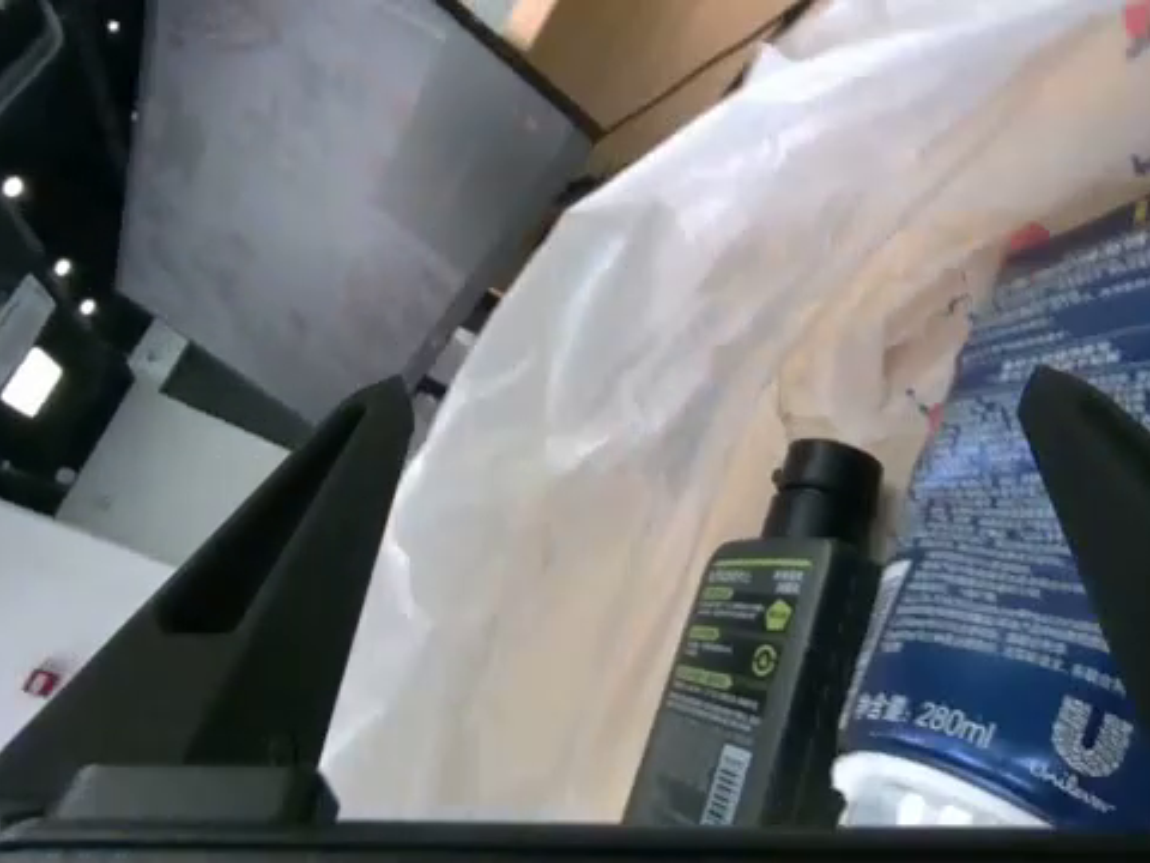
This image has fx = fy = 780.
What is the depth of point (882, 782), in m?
0.137
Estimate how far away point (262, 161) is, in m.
0.557
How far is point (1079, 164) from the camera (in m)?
0.210
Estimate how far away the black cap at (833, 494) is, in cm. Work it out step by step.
True size ≈ 3.0 cm
Opposite edges: (777, 485), (876, 501)
Size in pixels = √((876 - 777)² + (501 - 485)²) = 100 px
Depth = focal length × true size / size in pixels = 780 × 3.0 / 100 = 23.4 cm
